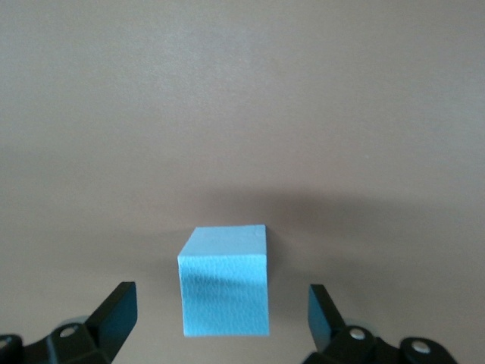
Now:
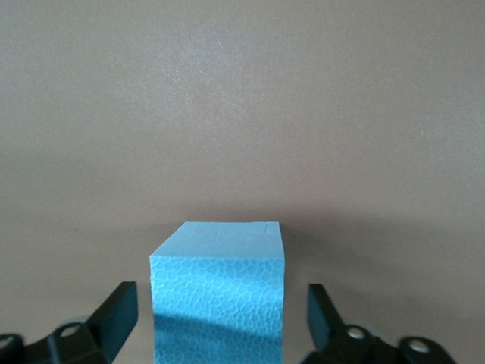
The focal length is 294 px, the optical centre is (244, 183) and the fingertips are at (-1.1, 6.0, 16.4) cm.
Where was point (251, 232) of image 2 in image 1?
[245, 234]
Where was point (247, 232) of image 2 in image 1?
[241, 235]
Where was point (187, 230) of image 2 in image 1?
[199, 234]
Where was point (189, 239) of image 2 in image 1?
[201, 242]
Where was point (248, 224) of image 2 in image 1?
[242, 228]
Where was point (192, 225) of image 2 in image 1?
[202, 230]
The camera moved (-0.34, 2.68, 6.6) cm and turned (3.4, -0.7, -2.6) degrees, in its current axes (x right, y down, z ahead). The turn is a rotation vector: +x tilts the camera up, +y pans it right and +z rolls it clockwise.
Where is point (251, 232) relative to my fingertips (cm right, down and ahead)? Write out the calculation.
In image 1: (245, 234)
Lens distortion: small
With the camera's turn undone = (245, 234) rotated by (-3.4, 0.7, 2.6) degrees = (246, 252)
Shift in y = 252 - 232 = 20 px
Pixels from centre = 252 - 183 = 69 px
Depth = (focal length * move down - pixels from centre * move ahead) / shift = (294 * 2.68 - 69 * 6.6) / 20 = (787.92 - 455.4) / 20 = 332.52 / 20 = 16.6 cm
Right of the camera = (x - centre x) * depth / focal length = (251 - 244) * 16.6 / 294 = 0.4 cm
Down from the camera = (y - centre y) * depth / focal length = (232 - 183) * 16.6 / 294 = 2.8 cm
Offset = (right, down, depth) - fingertips = (0.4, 2.8, 16.6) - (-1.1, 6.0, 16.4) = (1.5, -3.2, 0.2) cm
Between the fingers? no
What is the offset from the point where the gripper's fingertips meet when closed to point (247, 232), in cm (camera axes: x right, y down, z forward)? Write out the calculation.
In image 1: (241, 235)
Lens distortion: small
With the camera's turn undone = (241, 235) rotated by (-3.4, 0.7, 2.6) degrees = (242, 253)
Shift in y = 253 - 232 = 21 px
Pixels from centre = 253 - 183 = 70 px
Depth = (focal length * move down - pixels from centre * move ahead) / shift = (294 * 2.68 - 70 * 6.6) / 21 = (787.92 - 462) / 21 = 325.92 / 21 = 15.5 cm
Right of the camera = (x - centre x) * depth / focal length = (247 - 244) * 15.5 / 294 = 0.2 cm
Down from the camera = (y - centre y) * depth / focal length = (232 - 183) * 15.5 / 294 = 2.6 cm
Offset = (right, down, depth) - fingertips = (0.2, 2.6, 15.5) - (-1.1, 6.0, 16.4) = (1.3, -3.4, -0.9) cm
Between the fingers? no
